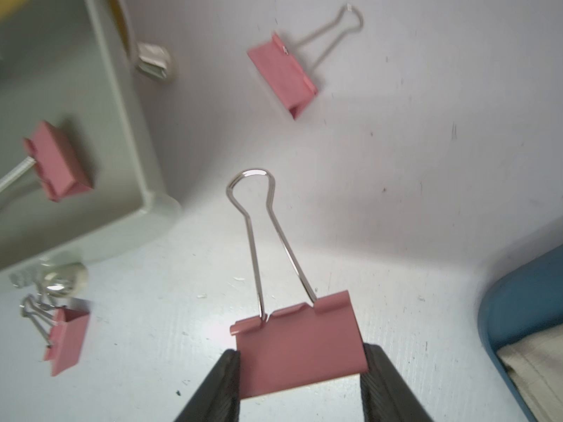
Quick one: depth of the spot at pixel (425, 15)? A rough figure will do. 16 centimetres
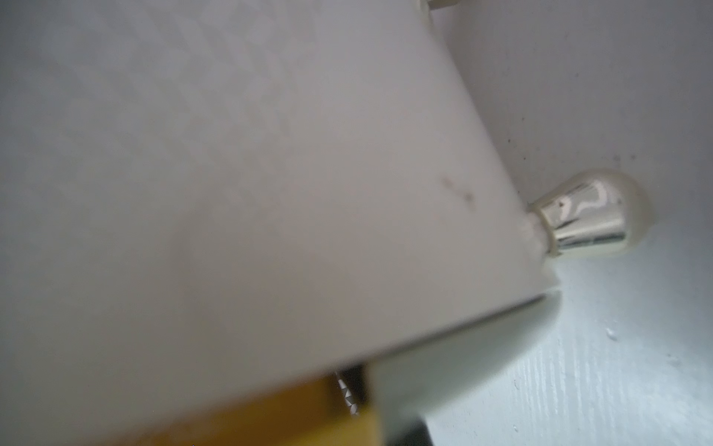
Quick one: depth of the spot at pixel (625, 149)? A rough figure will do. 8 centimetres
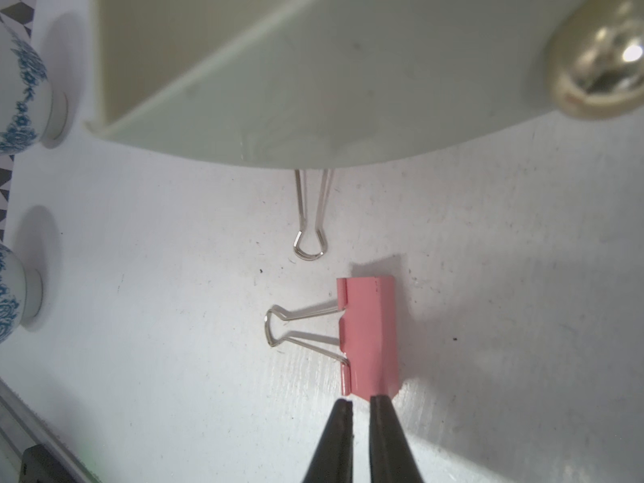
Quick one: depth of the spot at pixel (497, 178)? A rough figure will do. 11 centimetres
